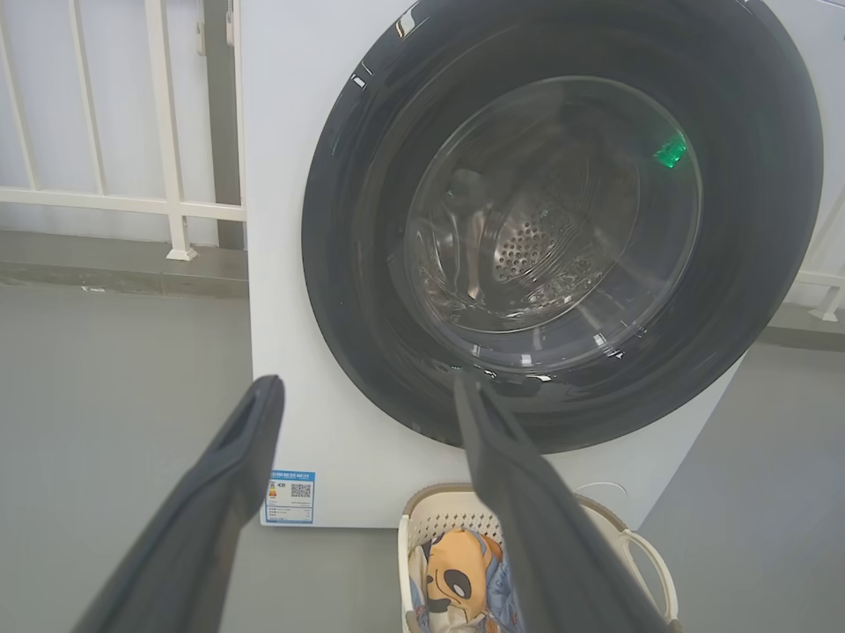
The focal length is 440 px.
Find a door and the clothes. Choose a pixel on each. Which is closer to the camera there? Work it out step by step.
Door: pixel (752, 175), depth ≈ 37.8 cm
Clothes: pixel (456, 571), depth ≈ 51.6 cm
Comparison: 37.8 < 51.6
Answer: door
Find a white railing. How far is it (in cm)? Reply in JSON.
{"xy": [21, 194], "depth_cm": 111.5}
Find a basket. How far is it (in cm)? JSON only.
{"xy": [435, 519], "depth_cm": 56.2}
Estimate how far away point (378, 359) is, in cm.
45.7
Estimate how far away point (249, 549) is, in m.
0.589
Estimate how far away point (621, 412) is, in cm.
48.5
